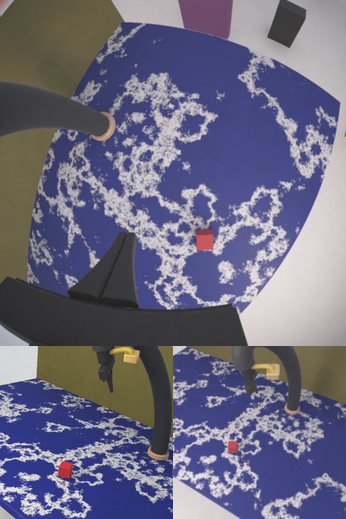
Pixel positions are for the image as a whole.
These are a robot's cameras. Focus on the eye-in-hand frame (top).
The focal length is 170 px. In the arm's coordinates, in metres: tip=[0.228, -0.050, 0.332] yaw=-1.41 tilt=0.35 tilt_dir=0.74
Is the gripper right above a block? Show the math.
Block: pixel (204, 240)
Spot straight below the gripper: (181, 195)
Gap right in the image ≈ 0.062 m
Gap up in the image ≈ -0.105 m
Image right, in the arm's axes = (cos(yaw), sin(yaw)) = (cos(-1.41), sin(-1.41)) = (0.160, -0.987)
Image up, in the arm's axes = (-sin(yaw), cos(yaw)) = (0.987, 0.160)
Move = gap right * image right + gap up * image up = 0.062 * (0.160, -0.987) + (-0.105) * (0.987, 0.160) = (-0.094, -0.078) m
Goal = tip + move = (0.228, -0.050) + (-0.094, -0.078) = (0.134, -0.128) m
Length of the move = sqrt((-0.094)^2 + (-0.078)^2) = 0.122 m
Lined up (within 0.02 m)? 0.122 >= 0.02, so no
